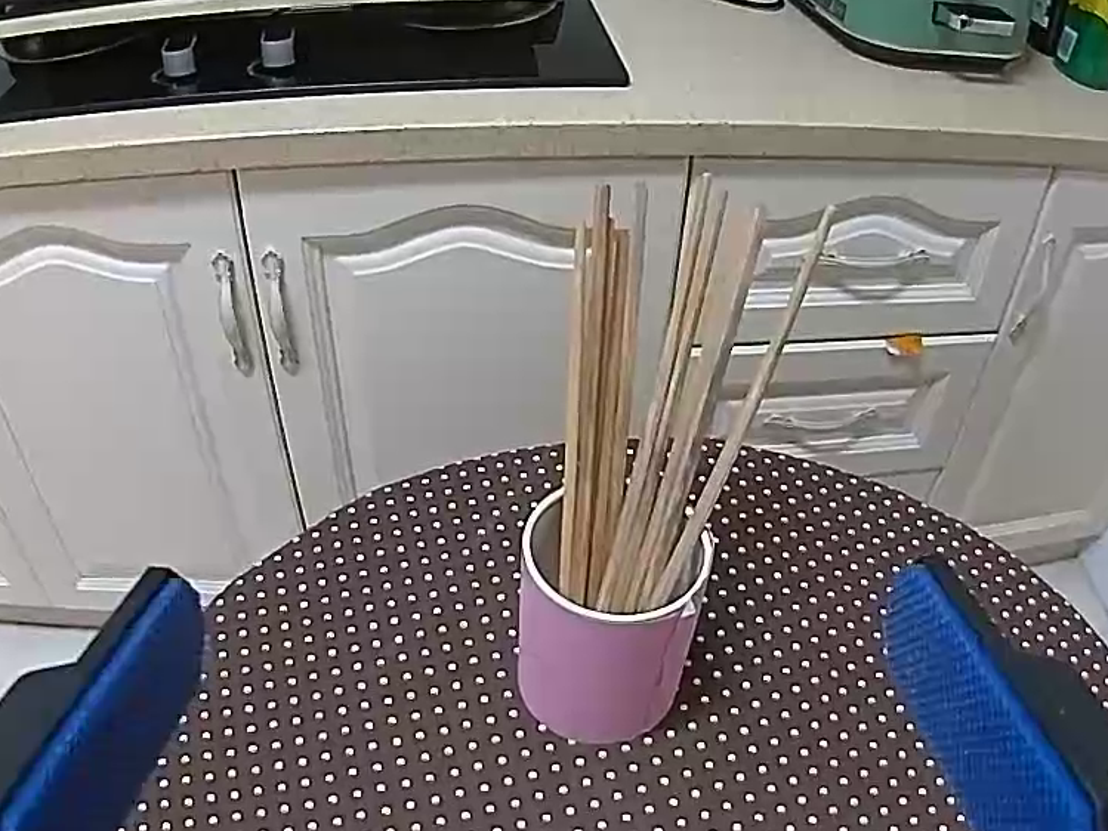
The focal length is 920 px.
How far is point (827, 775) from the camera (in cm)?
38.6
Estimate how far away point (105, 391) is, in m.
0.878
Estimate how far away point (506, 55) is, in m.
0.850
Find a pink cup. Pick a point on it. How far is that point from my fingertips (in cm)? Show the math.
Where the fingertips would meet: pixel (540, 559), depth ≈ 13.1 cm
Pink cup: pixel (599, 677), depth ≈ 36.5 cm
Forward = object depth - fingertip depth = 36.5 - 13.1 = 23.4 cm
Right of the fingertips ≈ 2.4 cm
Down from the fingertips ≈ 11.6 cm
Total distance = sqrt(forward^2 + right^2 + down^2) = sqrt(23.4^2 + 2.4^2 + 11.6^2) = 26.2 cm
